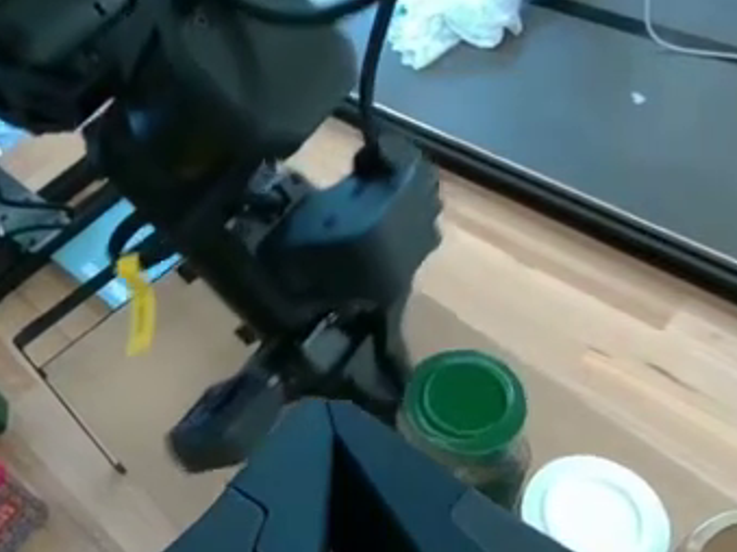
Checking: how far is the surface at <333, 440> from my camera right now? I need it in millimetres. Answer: around 89 millimetres
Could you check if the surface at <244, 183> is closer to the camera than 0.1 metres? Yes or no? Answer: no
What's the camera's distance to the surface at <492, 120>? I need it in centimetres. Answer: around 194.7 centimetres
